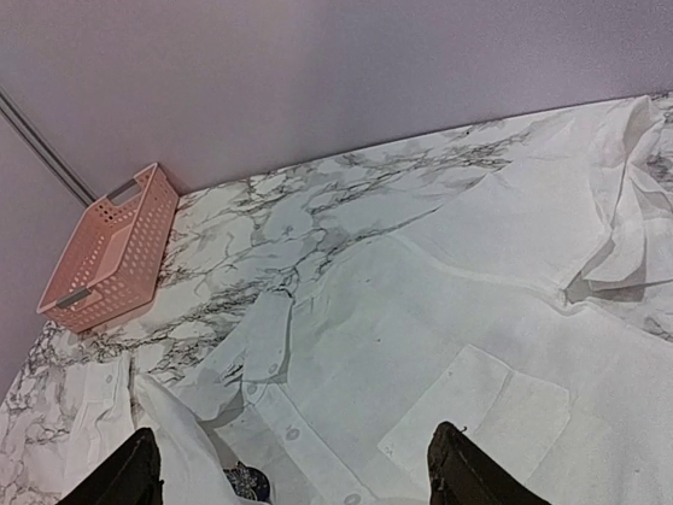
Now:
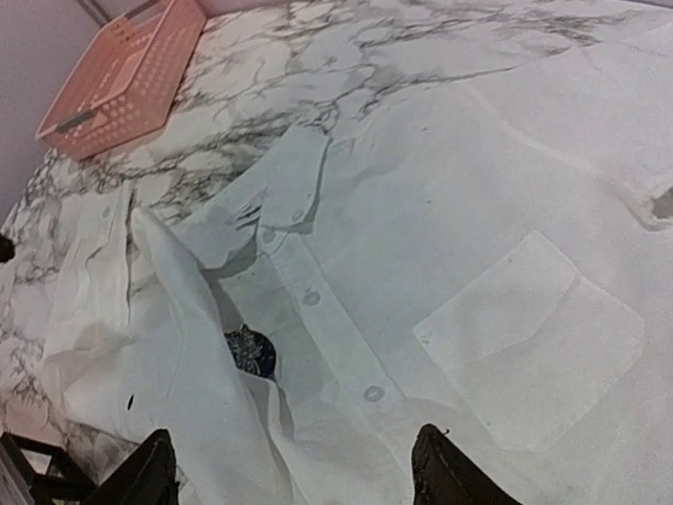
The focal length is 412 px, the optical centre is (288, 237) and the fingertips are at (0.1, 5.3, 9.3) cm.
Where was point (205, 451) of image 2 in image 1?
out of view
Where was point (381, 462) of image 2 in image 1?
out of view
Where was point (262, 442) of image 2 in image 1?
out of view
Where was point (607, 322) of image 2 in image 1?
[538, 401]
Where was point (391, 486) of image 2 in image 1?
out of view
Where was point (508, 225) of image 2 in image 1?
[445, 345]
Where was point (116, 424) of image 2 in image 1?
out of view
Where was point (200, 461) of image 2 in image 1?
out of view
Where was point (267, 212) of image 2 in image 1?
[248, 369]
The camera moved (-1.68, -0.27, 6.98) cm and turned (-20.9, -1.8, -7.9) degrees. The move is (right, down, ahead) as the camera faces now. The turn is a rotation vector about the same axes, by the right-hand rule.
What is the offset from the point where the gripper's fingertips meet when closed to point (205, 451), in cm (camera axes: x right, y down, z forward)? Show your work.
Same point in image 1: out of view, so can't triangulate
Depth ≈ 19.3 cm
Right of the camera ≈ -4.4 cm
Down from the camera ≈ 11.2 cm
Offset = (right, down, depth) - fingertips = (-4.4, 11.2, 19.3) - (0.1, 5.3, 9.3) = (-4.5, 5.9, 10.0) cm
Between the fingers? no
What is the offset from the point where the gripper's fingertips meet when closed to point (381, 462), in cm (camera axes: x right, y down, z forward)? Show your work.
Same point in image 1: out of view, so can't triangulate
Depth ≈ 20.9 cm
Right of the camera ≈ 5.3 cm
Down from the camera ≈ 12.9 cm
Offset = (right, down, depth) - fingertips = (5.3, 12.9, 20.9) - (0.1, 5.3, 9.3) = (5.2, 7.6, 11.6) cm
Between the fingers? no
